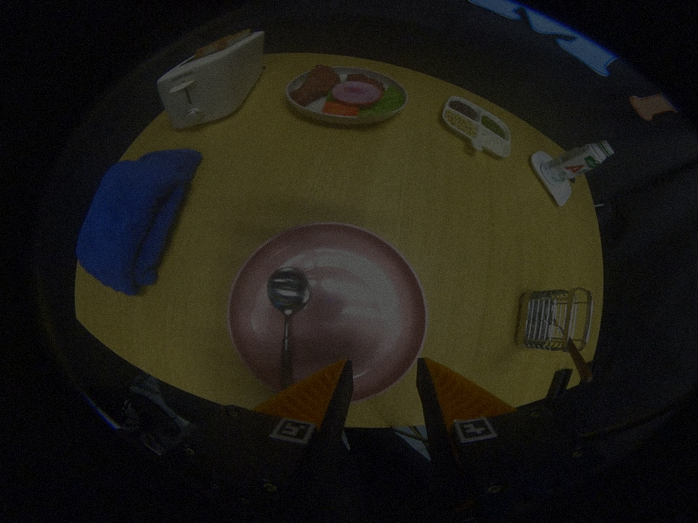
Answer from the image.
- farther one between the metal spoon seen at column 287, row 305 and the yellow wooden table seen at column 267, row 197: The yellow wooden table.
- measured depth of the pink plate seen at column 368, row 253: 10.0in.
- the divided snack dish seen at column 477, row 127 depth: 13.3in.
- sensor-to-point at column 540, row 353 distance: 10.9in.
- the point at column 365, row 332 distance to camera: 9.6in.
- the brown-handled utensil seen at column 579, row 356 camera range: 5.9in.
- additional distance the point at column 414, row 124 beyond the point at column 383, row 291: 2.9in.
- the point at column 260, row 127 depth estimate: 11.1in.
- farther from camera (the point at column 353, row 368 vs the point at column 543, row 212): The point at column 543, row 212.
